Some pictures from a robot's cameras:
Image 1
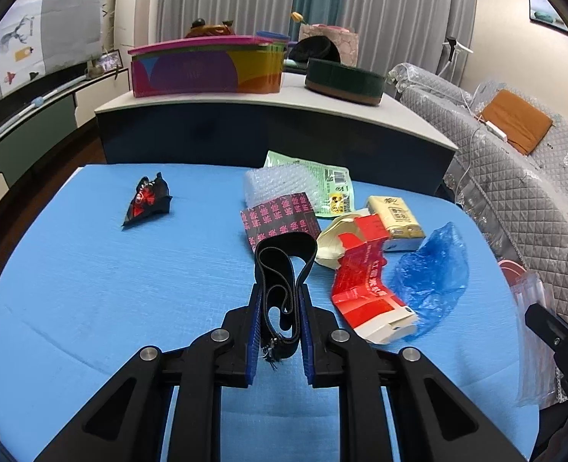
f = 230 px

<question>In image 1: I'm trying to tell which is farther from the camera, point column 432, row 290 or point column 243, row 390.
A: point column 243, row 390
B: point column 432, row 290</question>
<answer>B</answer>
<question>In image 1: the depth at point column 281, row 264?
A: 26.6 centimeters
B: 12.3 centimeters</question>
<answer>B</answer>
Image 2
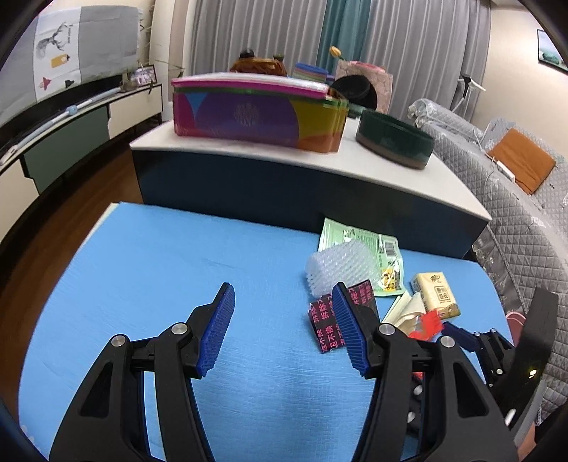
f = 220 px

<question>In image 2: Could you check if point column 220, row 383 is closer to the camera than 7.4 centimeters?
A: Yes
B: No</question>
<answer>B</answer>
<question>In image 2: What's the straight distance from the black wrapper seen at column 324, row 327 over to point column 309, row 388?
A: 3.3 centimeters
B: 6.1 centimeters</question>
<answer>B</answer>
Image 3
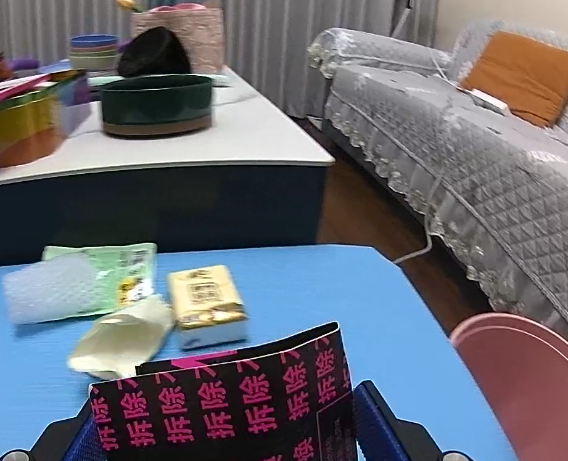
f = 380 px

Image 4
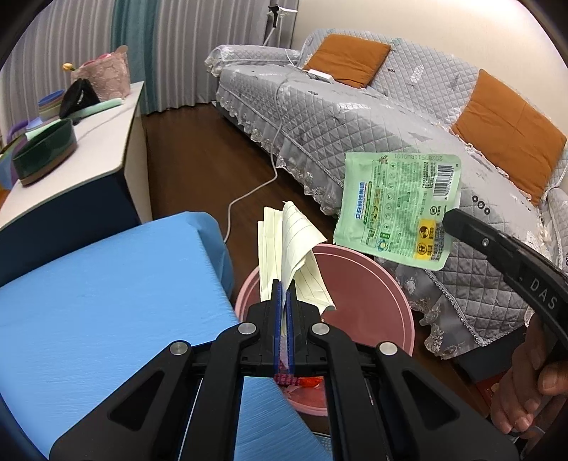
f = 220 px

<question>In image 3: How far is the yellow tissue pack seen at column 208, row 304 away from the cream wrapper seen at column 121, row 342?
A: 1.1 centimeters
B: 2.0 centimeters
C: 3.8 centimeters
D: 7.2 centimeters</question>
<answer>D</answer>
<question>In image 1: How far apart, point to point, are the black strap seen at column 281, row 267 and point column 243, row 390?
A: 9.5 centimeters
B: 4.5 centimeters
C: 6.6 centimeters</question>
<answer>A</answer>
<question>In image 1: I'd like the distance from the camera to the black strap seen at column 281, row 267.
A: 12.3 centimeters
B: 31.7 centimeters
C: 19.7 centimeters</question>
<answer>A</answer>
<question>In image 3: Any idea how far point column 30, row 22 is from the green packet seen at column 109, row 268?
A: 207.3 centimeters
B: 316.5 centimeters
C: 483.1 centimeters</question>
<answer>A</answer>
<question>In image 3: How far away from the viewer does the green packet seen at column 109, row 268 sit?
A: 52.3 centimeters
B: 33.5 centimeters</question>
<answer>B</answer>
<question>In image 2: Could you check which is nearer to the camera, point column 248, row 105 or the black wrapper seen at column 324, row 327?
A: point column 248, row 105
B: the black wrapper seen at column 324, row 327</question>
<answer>B</answer>
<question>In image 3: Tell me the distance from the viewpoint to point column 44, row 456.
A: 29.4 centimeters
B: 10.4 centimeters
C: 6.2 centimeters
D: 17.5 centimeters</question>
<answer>C</answer>
